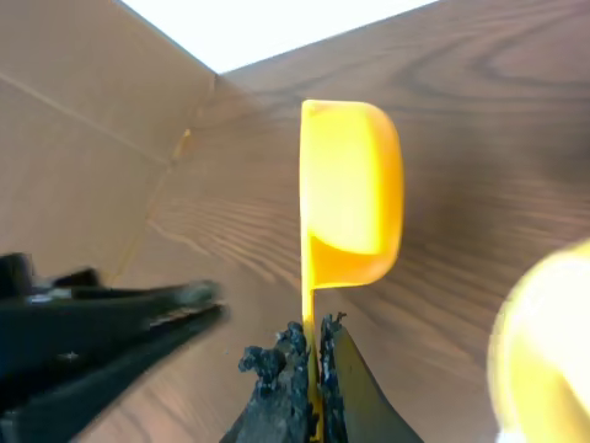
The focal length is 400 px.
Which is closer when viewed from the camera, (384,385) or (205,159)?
(384,385)

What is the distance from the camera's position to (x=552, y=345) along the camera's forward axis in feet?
0.590

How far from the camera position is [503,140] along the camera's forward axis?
1.005 feet

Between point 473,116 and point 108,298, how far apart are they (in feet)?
1.023

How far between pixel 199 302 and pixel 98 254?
66.5cm

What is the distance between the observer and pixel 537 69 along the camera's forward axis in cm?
30.9

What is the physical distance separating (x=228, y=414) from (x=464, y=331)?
0.835 ft

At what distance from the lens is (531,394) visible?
16.9cm

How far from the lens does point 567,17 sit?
30.9cm

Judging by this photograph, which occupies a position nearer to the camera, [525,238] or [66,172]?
[525,238]

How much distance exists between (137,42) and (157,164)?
22.2 centimetres

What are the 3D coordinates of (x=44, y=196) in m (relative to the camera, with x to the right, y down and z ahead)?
(-0.422, -0.043, 0.678)

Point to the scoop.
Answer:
[350,185]

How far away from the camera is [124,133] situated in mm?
736

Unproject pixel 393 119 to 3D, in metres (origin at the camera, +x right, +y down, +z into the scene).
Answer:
(0.101, -0.103, 0.403)

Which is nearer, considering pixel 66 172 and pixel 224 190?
pixel 224 190

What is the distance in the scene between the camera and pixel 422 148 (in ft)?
1.184

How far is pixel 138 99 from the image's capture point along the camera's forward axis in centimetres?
74.0
